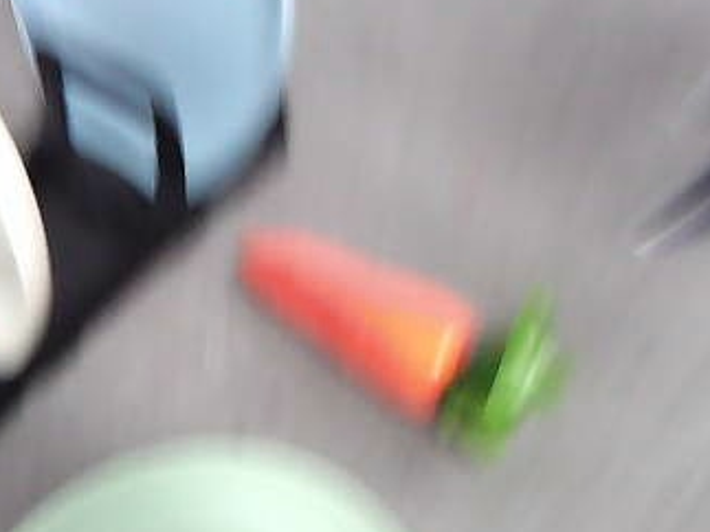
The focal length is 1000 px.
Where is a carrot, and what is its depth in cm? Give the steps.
Pixel: (394, 326)
Endpoints: (260, 300), (555, 387)
Apparent size = √((555 - 260)² + (387 - 300)²) = 308 px
True size ≈ 15.2 cm
Depth = focal length × true size / apparent size = 1000 × 15.2 / 308 = 49.4 cm
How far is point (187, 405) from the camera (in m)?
0.478
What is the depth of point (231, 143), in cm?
51.2
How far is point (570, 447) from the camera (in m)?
0.435
